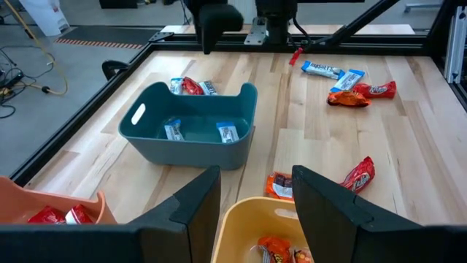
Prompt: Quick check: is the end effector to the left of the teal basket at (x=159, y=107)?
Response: No

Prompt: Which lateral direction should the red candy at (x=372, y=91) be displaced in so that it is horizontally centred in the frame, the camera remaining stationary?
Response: left

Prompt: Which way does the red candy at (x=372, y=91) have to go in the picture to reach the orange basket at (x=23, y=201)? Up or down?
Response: down

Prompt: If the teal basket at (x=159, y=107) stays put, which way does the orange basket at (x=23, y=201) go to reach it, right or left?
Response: right

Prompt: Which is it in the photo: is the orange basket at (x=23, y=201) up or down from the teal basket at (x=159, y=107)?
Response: down

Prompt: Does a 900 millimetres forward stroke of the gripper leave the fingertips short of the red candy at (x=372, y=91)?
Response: No

